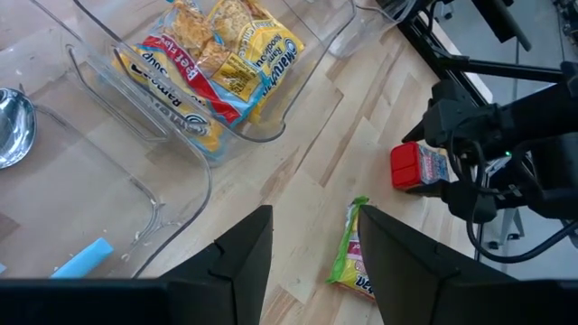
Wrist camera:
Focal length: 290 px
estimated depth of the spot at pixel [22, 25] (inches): 9.6
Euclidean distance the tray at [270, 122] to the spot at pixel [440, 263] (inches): 12.0
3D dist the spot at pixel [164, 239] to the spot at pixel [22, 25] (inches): 8.5
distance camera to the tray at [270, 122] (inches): 13.9
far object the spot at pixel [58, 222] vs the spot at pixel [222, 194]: spot at pixel [222, 194]
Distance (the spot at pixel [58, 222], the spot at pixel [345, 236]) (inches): 10.6
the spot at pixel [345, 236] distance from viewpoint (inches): 13.3
